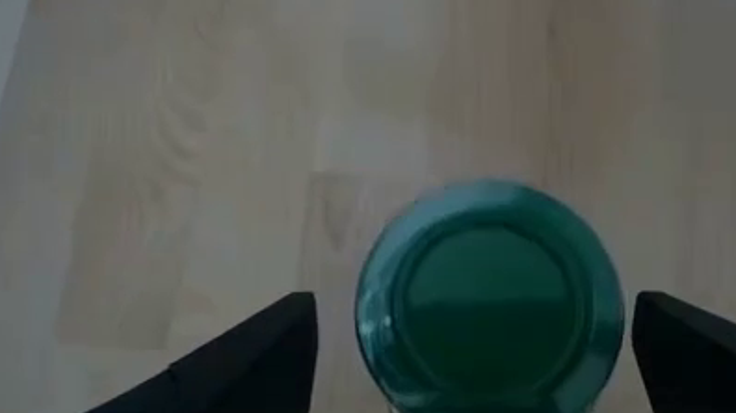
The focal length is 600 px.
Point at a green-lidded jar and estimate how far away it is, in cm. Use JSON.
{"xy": [491, 309], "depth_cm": 9.9}
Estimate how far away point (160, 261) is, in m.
0.218
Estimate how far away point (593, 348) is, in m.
0.099
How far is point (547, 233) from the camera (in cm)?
10.1
